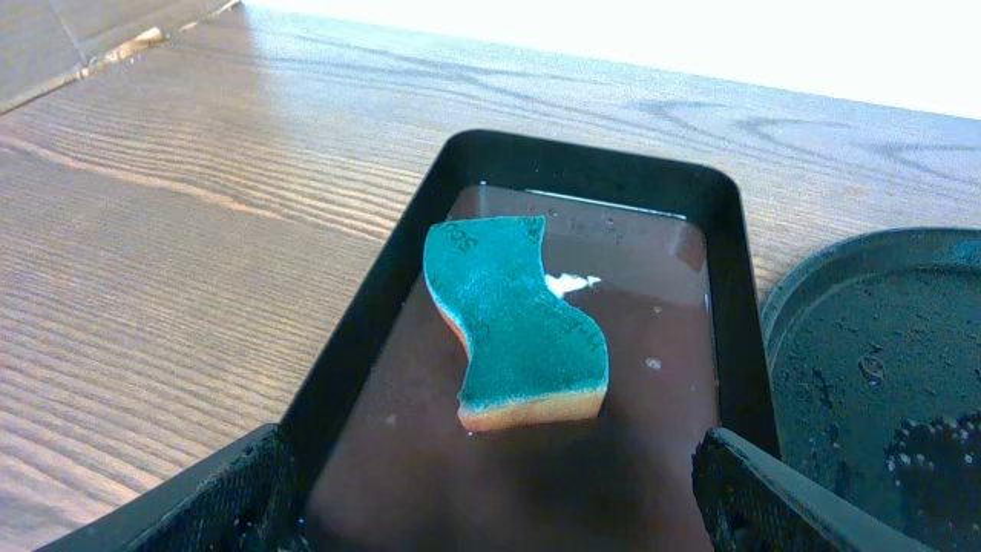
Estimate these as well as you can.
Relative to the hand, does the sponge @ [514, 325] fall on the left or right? That's right.
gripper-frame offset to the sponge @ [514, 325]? Shift 10mm to the right, 54mm down and 134mm forward.
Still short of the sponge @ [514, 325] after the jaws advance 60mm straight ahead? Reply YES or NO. YES
